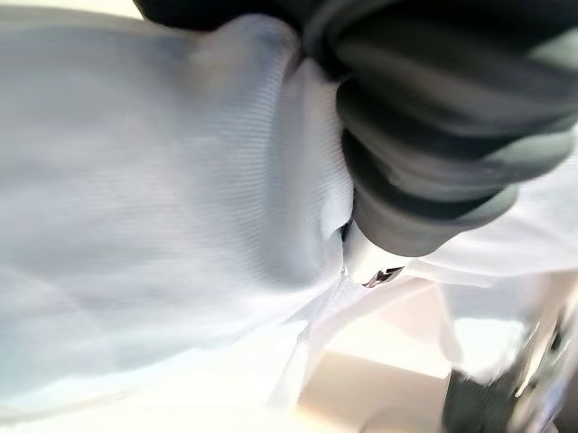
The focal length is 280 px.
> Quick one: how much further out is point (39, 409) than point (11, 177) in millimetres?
The gap is 34 millimetres.
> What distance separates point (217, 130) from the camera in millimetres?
Its depth is about 65 millimetres.
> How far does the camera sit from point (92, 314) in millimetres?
It's roughly 81 millimetres from the lens.
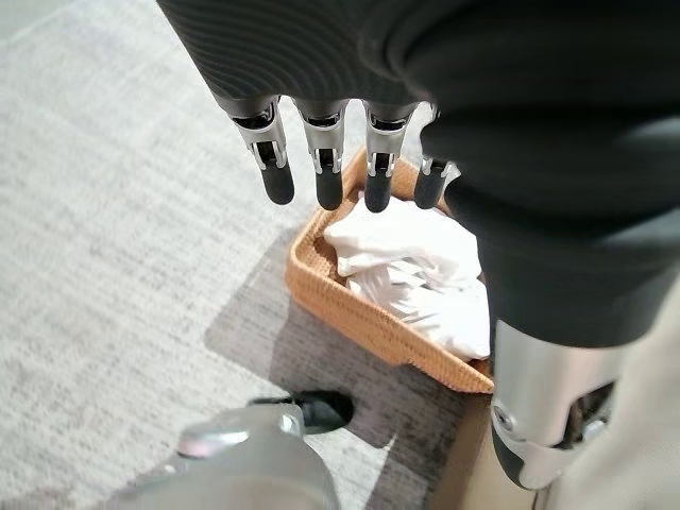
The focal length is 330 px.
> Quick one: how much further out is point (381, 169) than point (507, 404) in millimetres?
The gap is 76 millimetres.
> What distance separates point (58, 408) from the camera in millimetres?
Its depth is about 523 millimetres.
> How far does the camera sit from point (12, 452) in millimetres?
It's roughly 489 millimetres from the lens.
